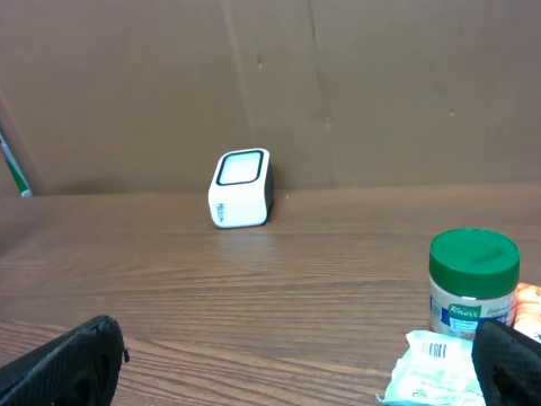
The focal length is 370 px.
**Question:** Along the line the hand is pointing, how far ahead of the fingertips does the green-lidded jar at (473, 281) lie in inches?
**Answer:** about 5.7 inches

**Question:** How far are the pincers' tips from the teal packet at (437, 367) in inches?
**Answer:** about 8.7 inches

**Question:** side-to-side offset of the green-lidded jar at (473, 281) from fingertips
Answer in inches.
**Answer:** right 4.9 inches

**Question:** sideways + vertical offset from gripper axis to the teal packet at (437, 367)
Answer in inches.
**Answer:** right 4.0 inches, down 6.0 inches

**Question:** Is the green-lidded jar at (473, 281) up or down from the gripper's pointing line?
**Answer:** down

